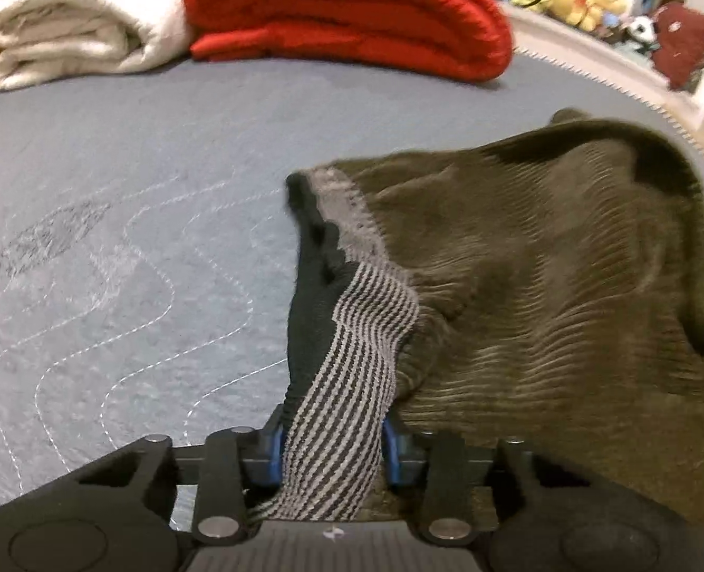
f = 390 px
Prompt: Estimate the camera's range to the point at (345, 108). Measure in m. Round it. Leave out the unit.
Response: 0.47

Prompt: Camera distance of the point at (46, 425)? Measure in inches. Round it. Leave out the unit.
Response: 6

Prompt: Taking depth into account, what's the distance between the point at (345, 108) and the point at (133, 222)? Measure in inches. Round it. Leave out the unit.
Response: 12

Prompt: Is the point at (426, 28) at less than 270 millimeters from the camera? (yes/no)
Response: No.

